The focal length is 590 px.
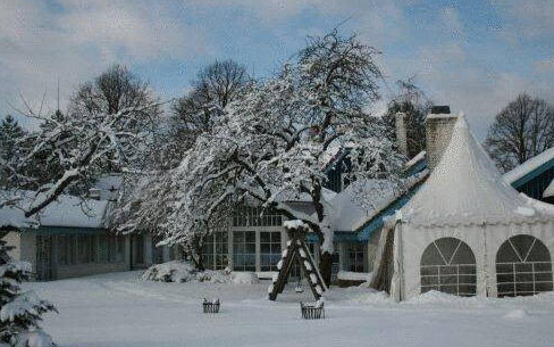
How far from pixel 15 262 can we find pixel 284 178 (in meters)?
9.42

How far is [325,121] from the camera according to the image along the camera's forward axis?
61.7 feet

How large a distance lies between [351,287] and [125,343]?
1107 cm

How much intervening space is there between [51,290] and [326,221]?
31.2 feet

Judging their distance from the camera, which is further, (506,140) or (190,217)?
(506,140)

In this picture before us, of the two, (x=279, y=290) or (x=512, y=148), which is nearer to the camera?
(x=279, y=290)

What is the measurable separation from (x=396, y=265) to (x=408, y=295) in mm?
787

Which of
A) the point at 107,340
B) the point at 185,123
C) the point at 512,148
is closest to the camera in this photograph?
the point at 107,340

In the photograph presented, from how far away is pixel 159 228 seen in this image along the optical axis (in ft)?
84.7

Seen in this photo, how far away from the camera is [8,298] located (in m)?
8.33

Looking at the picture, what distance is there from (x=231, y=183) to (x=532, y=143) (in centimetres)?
3079

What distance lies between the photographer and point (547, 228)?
14.4m

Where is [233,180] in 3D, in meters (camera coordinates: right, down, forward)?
(-1.39, 0.22, 18.84)

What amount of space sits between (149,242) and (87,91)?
14420 mm

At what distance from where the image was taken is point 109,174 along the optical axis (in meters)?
13.7

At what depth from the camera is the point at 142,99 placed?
129 ft

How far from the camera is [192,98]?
38070 millimetres

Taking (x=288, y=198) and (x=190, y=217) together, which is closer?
(x=190, y=217)

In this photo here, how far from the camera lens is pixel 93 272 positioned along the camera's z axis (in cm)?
2855

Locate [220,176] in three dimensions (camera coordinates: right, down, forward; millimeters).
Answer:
(-1781, 109, 18737)

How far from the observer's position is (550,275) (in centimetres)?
1446

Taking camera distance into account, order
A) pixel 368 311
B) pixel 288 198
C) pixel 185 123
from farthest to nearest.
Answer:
pixel 185 123 → pixel 288 198 → pixel 368 311

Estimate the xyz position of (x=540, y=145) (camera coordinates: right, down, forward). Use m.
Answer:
(18.97, -2.04, 42.08)
